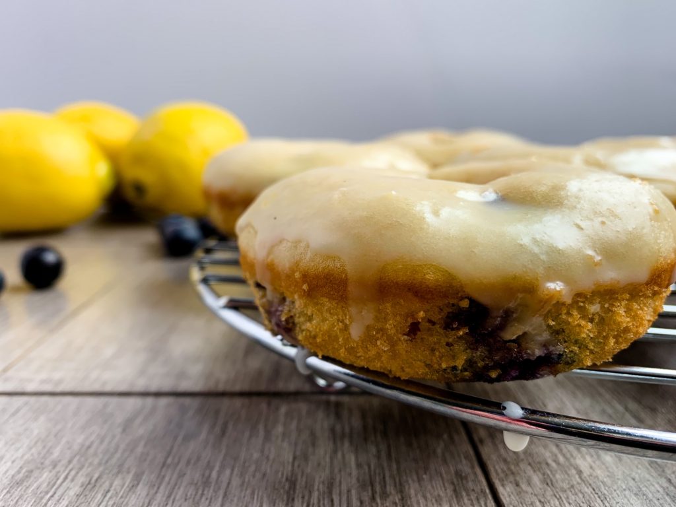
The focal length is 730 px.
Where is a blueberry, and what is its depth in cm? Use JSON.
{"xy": [179, 235], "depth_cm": 28.7}
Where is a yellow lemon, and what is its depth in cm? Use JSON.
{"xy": [176, 156], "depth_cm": 32.6}
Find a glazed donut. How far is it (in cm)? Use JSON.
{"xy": [284, 163], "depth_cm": 23.7}
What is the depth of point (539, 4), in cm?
41.3
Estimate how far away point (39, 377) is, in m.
0.20
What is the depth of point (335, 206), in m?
0.17
